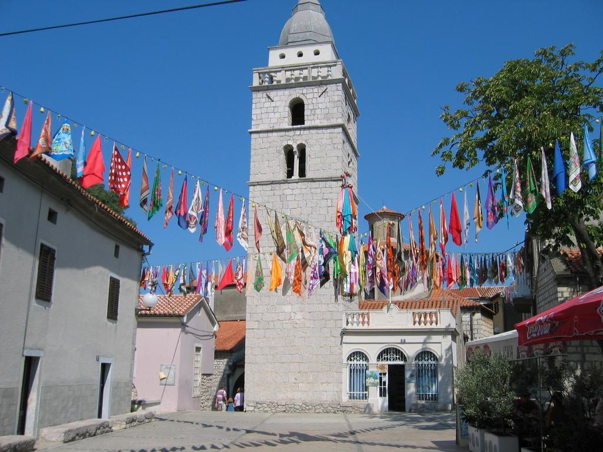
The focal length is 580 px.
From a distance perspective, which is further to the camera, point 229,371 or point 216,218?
point 229,371

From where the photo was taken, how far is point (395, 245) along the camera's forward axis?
21.5 metres

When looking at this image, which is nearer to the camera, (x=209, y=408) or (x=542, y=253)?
(x=542, y=253)

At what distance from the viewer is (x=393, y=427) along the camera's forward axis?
57.8 feet

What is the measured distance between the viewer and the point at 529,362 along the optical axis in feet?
35.2

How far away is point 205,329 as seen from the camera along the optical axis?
2778 cm

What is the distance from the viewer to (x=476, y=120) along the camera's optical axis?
53.0ft

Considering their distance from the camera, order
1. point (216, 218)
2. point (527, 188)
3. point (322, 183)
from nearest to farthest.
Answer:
point (527, 188) < point (216, 218) < point (322, 183)

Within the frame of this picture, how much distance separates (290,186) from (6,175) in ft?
56.6

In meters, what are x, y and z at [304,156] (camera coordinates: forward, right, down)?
(29.80, 0.17, -3.61)

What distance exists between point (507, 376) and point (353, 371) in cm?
1595

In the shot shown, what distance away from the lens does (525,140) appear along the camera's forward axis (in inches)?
560

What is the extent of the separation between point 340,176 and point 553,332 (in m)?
19.6

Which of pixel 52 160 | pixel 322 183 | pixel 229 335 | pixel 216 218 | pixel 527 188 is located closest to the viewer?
pixel 527 188

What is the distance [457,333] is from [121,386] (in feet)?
49.0

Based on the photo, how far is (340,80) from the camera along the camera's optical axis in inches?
1164

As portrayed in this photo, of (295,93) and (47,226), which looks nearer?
(47,226)

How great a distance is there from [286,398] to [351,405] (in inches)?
123

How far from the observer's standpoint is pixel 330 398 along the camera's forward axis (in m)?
25.7

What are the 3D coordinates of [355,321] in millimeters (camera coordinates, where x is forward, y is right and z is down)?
(26453, 2473, 4365)

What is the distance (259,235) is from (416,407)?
11.7m

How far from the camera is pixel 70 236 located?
15320mm

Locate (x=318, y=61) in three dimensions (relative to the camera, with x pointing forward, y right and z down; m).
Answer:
(30.25, 0.88, -8.64)
